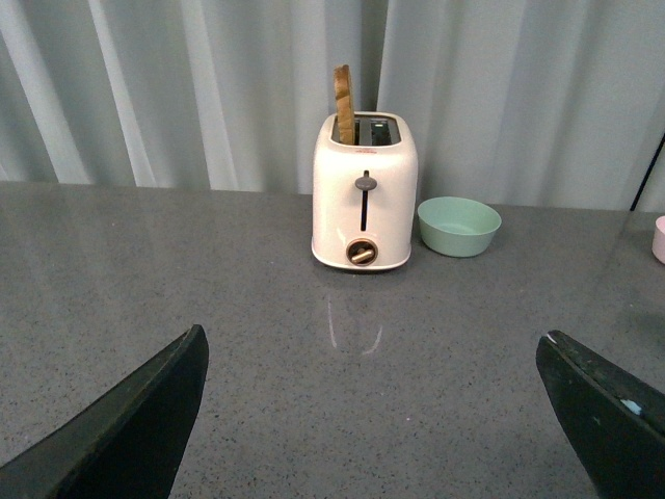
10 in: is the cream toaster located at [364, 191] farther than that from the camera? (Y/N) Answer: Y.
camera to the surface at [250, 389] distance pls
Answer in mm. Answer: 392 mm.
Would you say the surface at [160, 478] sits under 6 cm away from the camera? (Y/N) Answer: N.
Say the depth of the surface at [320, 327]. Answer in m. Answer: 0.466 m.
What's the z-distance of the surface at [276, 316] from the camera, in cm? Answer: 48.3 cm.
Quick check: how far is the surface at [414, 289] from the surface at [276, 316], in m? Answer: 0.178 m.
